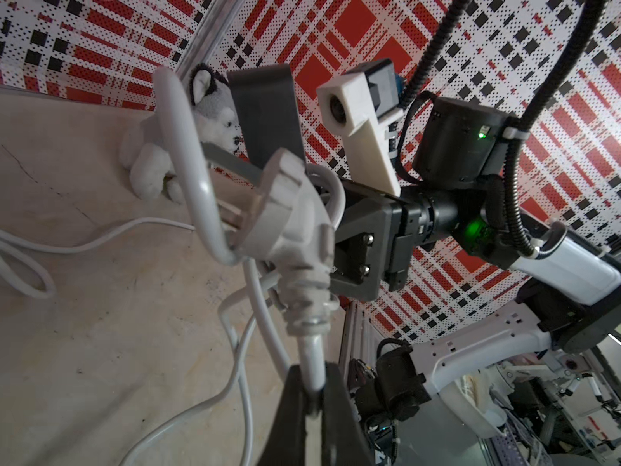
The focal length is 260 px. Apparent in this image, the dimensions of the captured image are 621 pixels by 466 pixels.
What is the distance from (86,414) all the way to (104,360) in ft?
0.15

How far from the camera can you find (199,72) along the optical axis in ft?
1.29

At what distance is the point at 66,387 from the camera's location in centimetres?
24.7

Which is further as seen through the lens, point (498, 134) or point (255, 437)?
point (255, 437)

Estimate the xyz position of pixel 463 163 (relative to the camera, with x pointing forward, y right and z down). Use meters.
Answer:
(0.220, 0.130, -0.055)

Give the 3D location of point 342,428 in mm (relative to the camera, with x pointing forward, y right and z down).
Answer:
(66, 8, 46)

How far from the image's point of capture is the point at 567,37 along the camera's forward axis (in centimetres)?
51.8

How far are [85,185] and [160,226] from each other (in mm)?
114

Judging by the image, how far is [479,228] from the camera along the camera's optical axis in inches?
9.88

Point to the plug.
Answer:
[290,226]

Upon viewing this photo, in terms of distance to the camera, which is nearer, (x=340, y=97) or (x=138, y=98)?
(x=340, y=97)

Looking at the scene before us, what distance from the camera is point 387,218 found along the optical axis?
16.8cm

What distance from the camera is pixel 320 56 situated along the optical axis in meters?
0.62

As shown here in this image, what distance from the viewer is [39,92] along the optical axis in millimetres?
471

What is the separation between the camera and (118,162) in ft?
1.56

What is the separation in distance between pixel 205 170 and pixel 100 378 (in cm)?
32.0

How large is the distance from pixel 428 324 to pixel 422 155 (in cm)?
65.2

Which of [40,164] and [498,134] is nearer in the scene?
[498,134]
